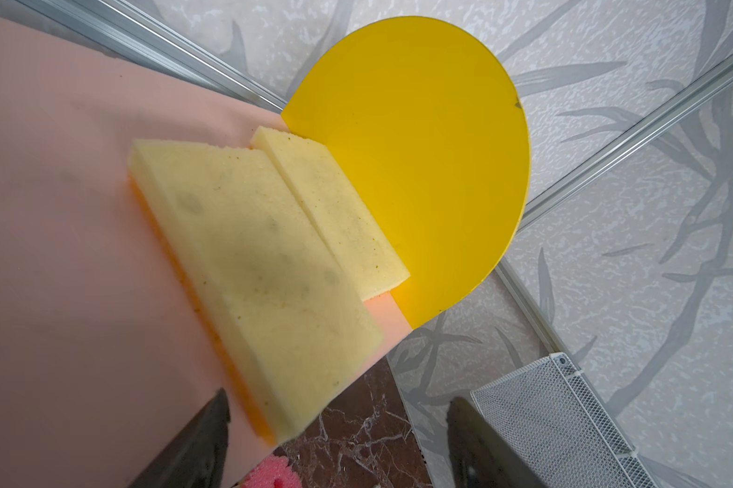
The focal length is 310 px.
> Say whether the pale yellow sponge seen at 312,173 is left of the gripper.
yes
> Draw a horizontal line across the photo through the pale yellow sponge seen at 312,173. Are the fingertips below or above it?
below
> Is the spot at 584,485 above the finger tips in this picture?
no
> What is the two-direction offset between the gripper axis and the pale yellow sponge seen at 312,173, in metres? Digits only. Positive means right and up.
-0.013, 0.031
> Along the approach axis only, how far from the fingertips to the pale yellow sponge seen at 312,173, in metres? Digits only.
0.134
